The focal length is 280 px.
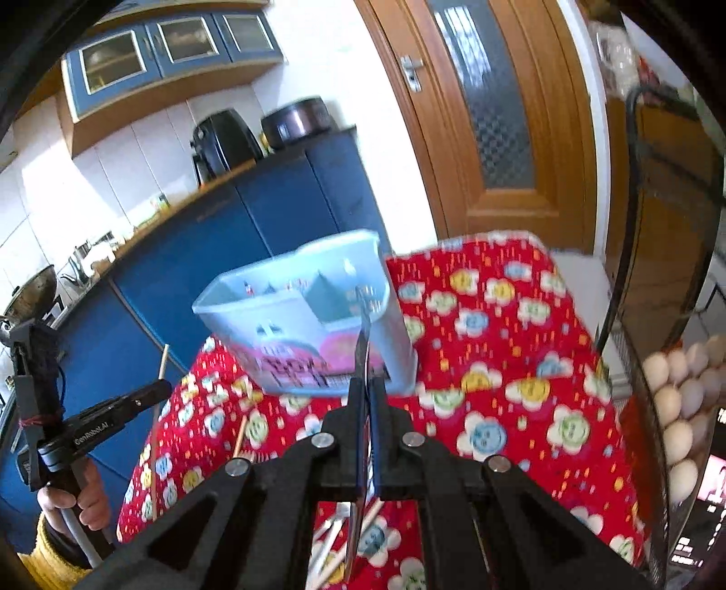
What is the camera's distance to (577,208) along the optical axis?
94.0cm

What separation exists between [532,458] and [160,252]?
80.6cm

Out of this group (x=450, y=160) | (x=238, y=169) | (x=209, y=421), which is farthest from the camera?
(x=450, y=160)

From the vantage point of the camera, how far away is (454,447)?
0.193 m

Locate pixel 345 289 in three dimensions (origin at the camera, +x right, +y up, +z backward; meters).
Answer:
(-0.018, 0.024, -0.257)

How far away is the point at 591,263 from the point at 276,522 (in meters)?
1.517

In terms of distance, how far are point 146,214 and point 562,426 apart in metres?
1.360

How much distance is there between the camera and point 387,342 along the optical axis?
219 mm

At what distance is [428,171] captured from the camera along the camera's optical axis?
119.7cm

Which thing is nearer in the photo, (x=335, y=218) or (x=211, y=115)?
(x=211, y=115)

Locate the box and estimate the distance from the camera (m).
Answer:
[294, 327], 0.213 m

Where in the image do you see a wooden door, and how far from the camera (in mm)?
(490, 114), 872 mm

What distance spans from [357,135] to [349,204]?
1.309 ft

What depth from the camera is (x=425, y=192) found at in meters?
1.284

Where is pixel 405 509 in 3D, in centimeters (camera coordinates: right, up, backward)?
(3.1, -14.5, -17.0)

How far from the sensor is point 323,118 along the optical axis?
1.020 meters

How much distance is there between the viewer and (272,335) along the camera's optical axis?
22.5 cm

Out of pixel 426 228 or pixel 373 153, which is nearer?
pixel 373 153

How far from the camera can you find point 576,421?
163mm

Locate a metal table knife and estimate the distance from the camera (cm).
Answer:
(363, 350), 12.8 cm
